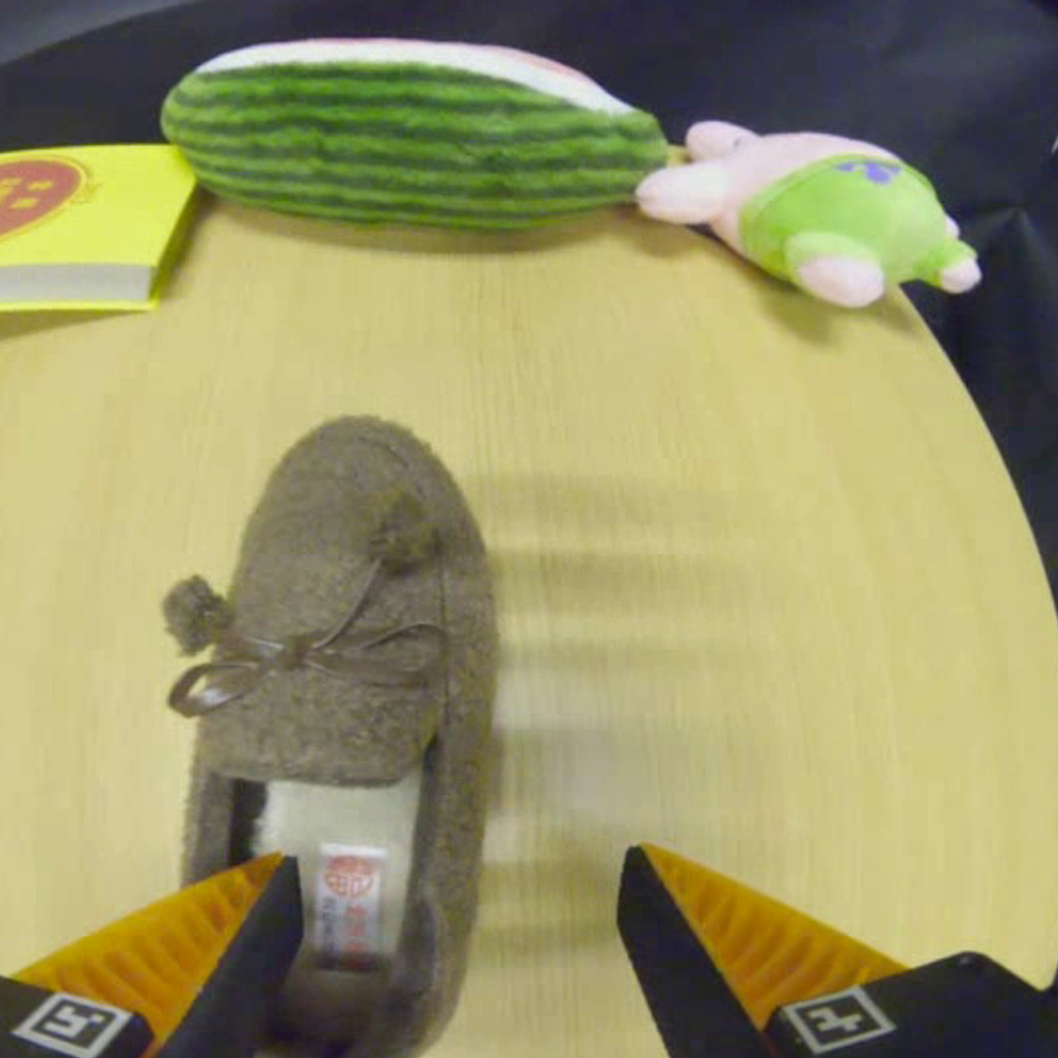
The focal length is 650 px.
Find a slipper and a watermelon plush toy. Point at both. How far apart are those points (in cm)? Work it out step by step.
Slipper: at (341, 688), depth ≈ 16.0 cm
Watermelon plush toy: at (483, 166), depth ≈ 24.5 cm
Difference in the image plane ≈ 28.2 cm
Depth difference = 24.5 - 16.0 = 8.5 cm
Distance = √(difference in the image plane² + depth difference²) = √(28.2² + 8.5²) = 29.5 cm
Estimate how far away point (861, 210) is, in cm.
21.5
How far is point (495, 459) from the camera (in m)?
0.273
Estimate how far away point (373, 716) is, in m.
0.158
